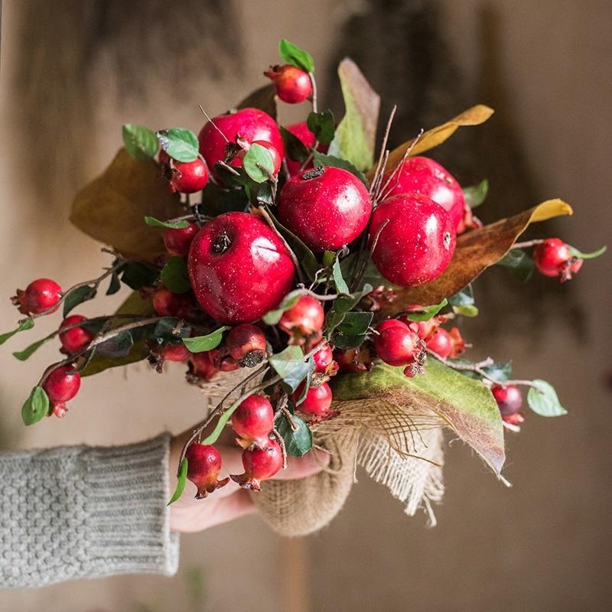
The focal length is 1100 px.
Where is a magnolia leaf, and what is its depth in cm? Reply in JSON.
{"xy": [475, 257], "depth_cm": 66.9}
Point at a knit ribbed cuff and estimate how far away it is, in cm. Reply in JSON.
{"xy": [128, 510], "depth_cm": 80.5}
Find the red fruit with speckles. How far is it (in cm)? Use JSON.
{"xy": [239, 268], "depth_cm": 58.2}
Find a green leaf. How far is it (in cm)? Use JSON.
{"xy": [435, 398], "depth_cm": 62.8}
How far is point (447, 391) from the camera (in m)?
0.642
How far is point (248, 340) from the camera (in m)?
0.594
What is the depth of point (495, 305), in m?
1.081
